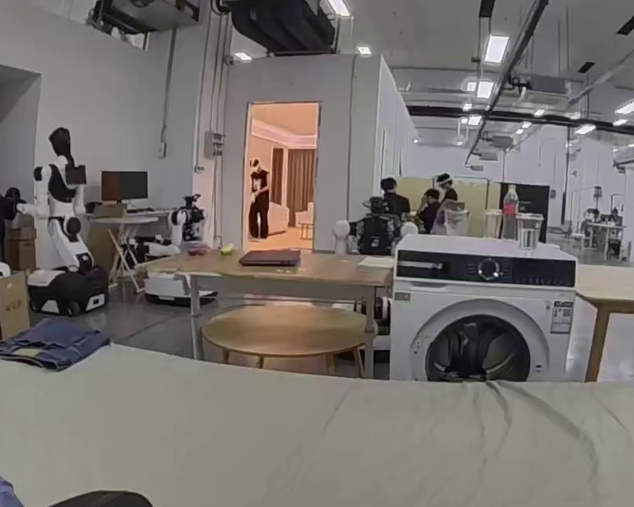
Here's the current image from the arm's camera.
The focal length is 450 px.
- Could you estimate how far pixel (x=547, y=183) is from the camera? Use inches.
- 280.5in.
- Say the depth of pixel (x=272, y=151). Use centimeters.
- 683.4cm.
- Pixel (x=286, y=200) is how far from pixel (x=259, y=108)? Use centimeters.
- 149.4cm.
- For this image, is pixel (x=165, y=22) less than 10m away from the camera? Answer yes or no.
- Yes.
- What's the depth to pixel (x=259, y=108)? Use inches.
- 267.0in.
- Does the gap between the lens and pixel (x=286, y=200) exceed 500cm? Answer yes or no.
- Yes.
